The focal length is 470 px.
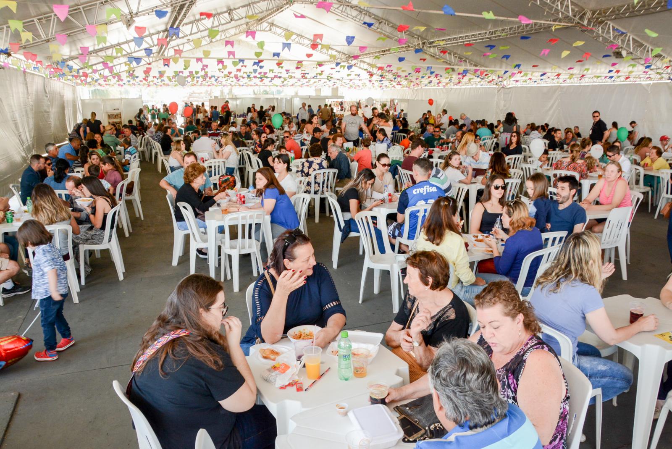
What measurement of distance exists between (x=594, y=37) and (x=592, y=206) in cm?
844

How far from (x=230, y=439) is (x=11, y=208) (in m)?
7.75

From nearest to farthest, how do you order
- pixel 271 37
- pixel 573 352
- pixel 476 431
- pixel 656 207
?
pixel 476 431 < pixel 573 352 < pixel 656 207 < pixel 271 37

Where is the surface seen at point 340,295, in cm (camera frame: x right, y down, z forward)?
(4, 68, 452)

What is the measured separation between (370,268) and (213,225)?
5.53 feet

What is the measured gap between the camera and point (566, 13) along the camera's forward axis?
34.2 feet

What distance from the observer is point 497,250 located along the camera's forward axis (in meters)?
3.67

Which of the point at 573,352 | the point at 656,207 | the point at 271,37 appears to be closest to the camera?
the point at 573,352

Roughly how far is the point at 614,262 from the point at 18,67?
39.3ft

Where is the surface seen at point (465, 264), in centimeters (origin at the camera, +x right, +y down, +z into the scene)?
(91, 28, 330)

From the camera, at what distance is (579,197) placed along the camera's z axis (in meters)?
7.44

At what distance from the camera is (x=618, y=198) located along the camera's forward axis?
504 cm

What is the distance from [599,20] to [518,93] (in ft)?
23.6

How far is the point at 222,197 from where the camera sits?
5.43m

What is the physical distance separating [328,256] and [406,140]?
538 centimetres

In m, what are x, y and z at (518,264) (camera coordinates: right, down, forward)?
(1.36, 0.30, 3.50)

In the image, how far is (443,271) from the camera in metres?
2.33

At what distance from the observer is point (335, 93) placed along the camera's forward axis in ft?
91.6

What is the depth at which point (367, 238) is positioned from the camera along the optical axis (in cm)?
434

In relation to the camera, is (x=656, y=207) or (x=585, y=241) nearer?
(x=585, y=241)

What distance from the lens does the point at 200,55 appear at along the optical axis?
24234mm

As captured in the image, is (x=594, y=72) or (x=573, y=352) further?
(x=594, y=72)

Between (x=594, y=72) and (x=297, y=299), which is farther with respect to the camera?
(x=594, y=72)
